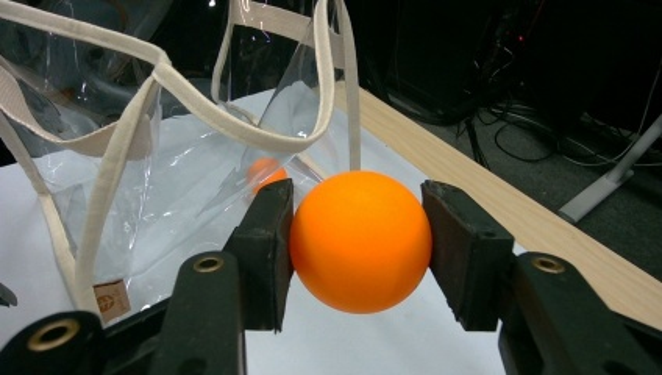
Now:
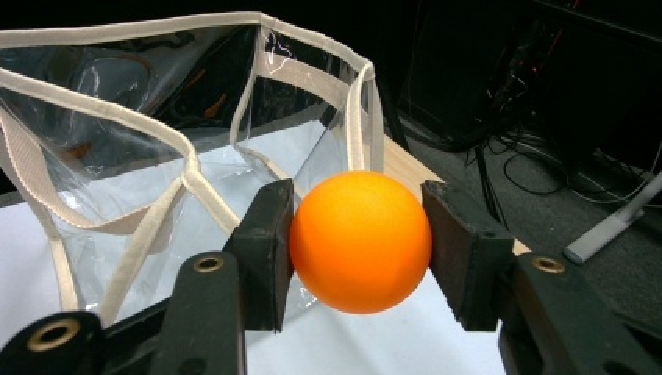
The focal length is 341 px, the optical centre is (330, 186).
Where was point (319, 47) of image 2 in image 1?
out of view
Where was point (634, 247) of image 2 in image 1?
[625, 206]
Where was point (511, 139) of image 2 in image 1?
[500, 110]
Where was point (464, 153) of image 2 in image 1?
[455, 126]
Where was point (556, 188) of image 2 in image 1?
[547, 154]
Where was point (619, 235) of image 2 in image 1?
[609, 195]
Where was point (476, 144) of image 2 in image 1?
[467, 116]
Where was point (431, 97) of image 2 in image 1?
[419, 72]
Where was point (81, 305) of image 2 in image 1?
[73, 251]
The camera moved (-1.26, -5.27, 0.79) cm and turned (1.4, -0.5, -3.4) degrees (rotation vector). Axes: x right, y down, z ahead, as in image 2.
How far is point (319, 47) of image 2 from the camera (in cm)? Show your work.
In image 1: out of view, so can't triangulate
Estimated depth ≈ 31.7 cm
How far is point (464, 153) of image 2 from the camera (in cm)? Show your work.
In image 1: (455, 126)
Lens distortion: small
Corrected for the turn = (455, 126) rotated by (-1.4, 0.5, 3.4) degrees = (461, 142)
Disparity in y = 142 - 153 = -11 px
Pixels from centre = 142 - 186 = -44 px
Depth = (focal length * move down - pixels from centre * move ahead) / disparity = (341 * (-5.27) - (-44) * 0.79) / (-11) = (-1797.07 - (-34.76)) / (-11) = -1762.31 / (-11) = 160.2 cm
